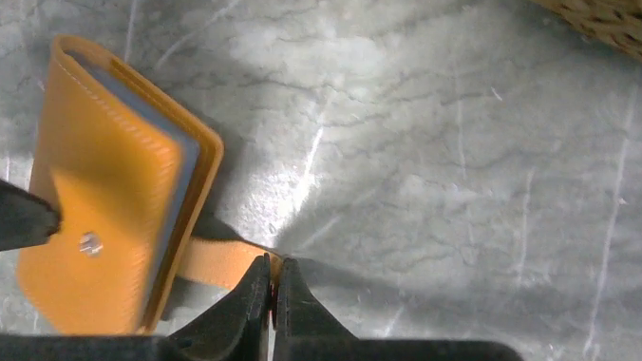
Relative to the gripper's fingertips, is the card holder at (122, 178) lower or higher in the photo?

In the photo, the card holder at (122, 178) appears higher than the gripper's fingertips.

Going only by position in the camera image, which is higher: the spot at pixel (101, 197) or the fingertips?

In the camera image, the spot at pixel (101, 197) appears higher than the fingertips.

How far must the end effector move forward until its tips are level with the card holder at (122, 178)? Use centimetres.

0.5 centimetres from the fingertips.

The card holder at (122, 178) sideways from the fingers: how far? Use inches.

Should be 1.8 inches to the left.

